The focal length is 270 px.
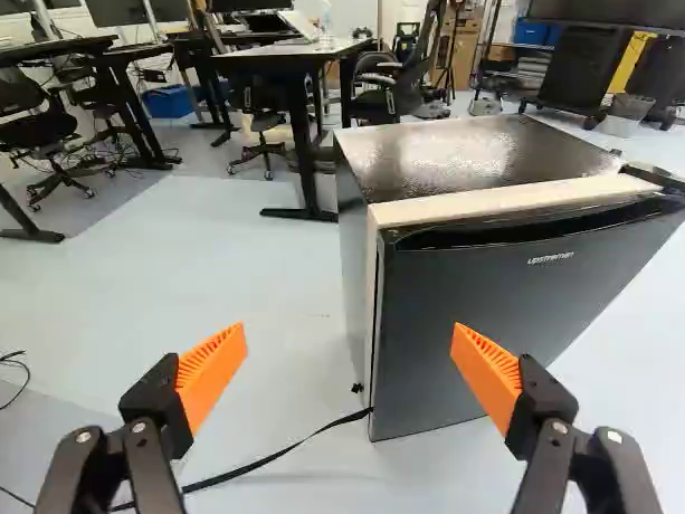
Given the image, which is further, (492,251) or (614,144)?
(614,144)

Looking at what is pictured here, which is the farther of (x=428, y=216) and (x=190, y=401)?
(x=428, y=216)

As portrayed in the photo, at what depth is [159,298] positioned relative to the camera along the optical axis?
51.20 inches

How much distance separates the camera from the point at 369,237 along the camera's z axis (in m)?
0.37

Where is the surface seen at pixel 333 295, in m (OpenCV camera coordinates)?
(-0.040, 0.184, 1.242)

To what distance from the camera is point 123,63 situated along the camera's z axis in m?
1.84

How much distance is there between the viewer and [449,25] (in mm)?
3983

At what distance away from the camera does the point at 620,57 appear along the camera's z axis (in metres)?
2.77

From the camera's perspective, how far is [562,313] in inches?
18.37

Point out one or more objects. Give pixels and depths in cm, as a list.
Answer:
- door (541, 310): 44.4 cm
- floor (266, 258): 148.1 cm
- fridge (468, 154): 46.2 cm

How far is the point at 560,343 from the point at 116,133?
4531 millimetres

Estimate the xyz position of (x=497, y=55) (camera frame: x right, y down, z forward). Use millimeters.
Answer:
(2492, -3228, 4282)

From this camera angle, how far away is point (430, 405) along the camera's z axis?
65.2 centimetres

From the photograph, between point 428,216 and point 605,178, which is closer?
point 428,216

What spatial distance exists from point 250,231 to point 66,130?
1515mm

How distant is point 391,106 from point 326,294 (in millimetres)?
1162

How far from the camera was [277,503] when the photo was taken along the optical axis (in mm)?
693

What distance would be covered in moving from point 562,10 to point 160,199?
4632 millimetres
